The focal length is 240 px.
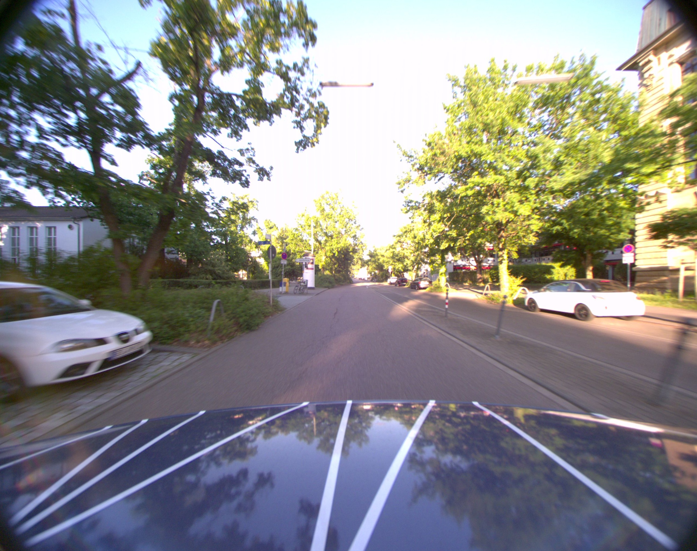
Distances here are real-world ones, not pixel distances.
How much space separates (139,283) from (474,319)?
11.6m

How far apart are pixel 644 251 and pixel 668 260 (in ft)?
4.51

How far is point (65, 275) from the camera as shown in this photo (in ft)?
21.7

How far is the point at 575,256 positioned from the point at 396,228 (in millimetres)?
21072

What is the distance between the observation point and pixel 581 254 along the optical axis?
16164 millimetres

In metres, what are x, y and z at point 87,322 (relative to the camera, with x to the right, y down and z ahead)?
(-4.40, 0.74, 4.11)

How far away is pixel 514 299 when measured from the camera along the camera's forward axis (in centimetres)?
1366

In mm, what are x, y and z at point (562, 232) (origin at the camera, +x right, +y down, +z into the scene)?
(13579, -2899, 15619)

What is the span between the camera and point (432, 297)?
735 inches

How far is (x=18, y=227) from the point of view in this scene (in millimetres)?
23200

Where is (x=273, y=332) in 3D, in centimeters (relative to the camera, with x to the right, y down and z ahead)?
(-235, 169, 759)

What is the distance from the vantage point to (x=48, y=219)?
22742 mm

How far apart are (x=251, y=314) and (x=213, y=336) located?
113 cm

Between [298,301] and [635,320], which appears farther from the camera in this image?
[298,301]

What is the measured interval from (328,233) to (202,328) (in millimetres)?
37542

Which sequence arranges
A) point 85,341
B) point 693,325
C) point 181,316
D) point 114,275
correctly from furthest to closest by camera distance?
point 693,325, point 114,275, point 181,316, point 85,341

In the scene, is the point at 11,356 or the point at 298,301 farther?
the point at 298,301

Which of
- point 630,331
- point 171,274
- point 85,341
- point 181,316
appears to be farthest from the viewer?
point 171,274

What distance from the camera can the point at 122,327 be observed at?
4201 millimetres

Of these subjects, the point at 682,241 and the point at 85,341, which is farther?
the point at 682,241

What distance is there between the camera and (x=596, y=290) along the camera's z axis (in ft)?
27.7

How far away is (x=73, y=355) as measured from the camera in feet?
10.6

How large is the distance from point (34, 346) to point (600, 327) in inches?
520
